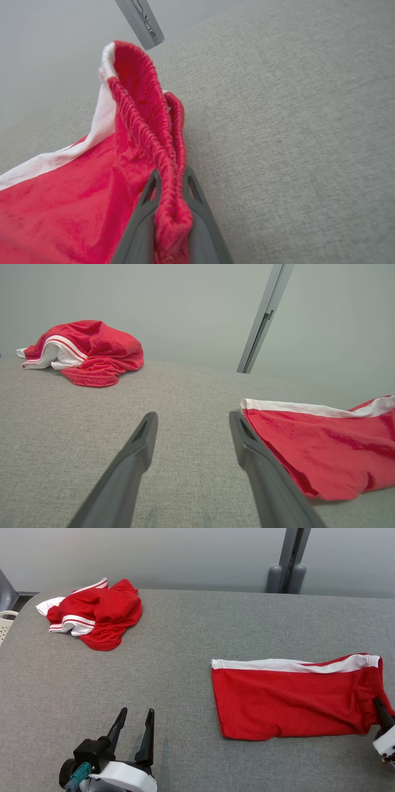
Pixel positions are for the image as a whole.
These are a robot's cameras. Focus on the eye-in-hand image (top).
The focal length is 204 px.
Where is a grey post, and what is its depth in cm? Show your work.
Location: (136, 15)
Opposite edges: (128, 21), (149, 7)
Span in the image = √((149 - 128)² + (21 - 7)²) = 25 px
Physical span ≈ 6.5 cm
Distance from the camera = focal length × physical span / span in the image = 204 × 6.5 / 25 = 53.0 cm
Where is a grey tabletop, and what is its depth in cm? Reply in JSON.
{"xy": [318, 134], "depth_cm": 12.7}
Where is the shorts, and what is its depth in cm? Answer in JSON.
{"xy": [62, 213], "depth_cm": 16.6}
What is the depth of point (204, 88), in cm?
19.4
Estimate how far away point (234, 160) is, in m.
0.140
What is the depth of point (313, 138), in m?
0.127
